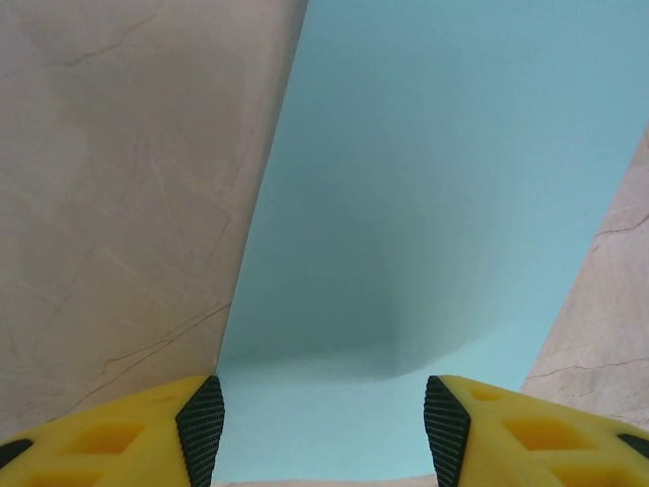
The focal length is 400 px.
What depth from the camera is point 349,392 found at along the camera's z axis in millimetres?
107

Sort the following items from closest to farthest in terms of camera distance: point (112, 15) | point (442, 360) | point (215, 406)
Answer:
point (112, 15), point (215, 406), point (442, 360)

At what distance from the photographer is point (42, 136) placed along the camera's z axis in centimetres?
6.6

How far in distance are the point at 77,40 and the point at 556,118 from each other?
10.8 centimetres

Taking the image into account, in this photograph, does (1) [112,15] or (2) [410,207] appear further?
(2) [410,207]

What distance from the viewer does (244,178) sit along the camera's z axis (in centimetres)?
8.0

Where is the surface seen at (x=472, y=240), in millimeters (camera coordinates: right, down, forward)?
(41, -1, 106)

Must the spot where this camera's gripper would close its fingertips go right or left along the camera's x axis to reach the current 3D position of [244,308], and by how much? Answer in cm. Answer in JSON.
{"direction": "left", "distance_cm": 1.7}

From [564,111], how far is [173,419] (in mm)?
116

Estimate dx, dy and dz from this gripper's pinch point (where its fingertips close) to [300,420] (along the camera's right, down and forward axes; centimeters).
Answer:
(-0.6, 1.1, 1.2)

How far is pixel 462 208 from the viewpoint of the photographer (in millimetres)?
101

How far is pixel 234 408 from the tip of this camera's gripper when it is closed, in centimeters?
2.2

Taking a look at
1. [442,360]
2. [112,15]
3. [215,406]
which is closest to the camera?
[112,15]

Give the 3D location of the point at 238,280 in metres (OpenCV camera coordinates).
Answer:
(-0.017, 0.008, 0.086)

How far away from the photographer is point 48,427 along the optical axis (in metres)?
0.065

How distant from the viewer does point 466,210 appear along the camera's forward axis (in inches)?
4.02

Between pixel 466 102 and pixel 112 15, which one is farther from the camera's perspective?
pixel 466 102

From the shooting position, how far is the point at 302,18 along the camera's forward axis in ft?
0.243

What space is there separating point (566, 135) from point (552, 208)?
2.0cm

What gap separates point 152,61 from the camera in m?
0.068

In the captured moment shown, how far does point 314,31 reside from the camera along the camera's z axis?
0.076 metres

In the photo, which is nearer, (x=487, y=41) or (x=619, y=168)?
(x=487, y=41)

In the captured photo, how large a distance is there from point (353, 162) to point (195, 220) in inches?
1.40

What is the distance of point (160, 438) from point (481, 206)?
0.290 feet

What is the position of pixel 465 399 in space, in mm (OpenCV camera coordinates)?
(28, 29, 74)

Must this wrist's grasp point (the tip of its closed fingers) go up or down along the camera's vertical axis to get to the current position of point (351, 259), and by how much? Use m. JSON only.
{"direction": "up", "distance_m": 0.032}
